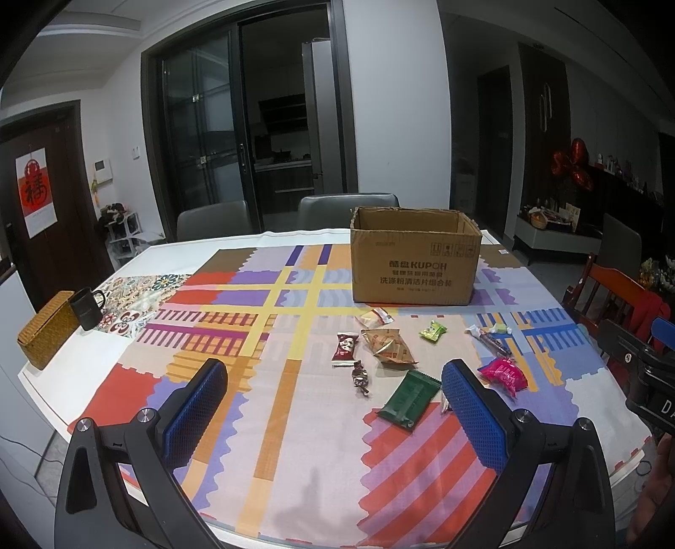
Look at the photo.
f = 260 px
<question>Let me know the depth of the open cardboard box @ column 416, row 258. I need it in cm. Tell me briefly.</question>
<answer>Estimated at 43.1 centimeters.</answer>
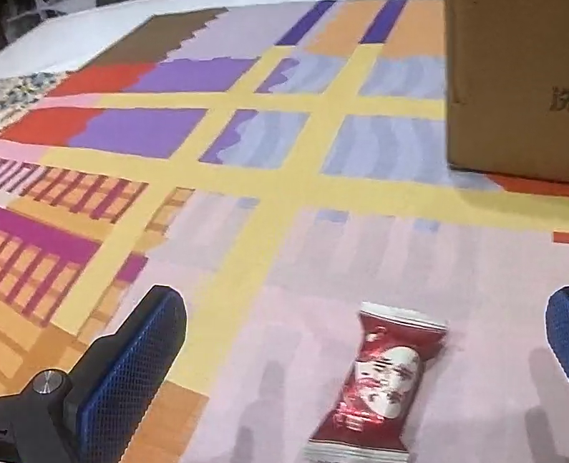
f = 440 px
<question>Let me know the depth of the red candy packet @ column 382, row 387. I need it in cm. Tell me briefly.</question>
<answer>Estimated at 14.1 centimeters.</answer>
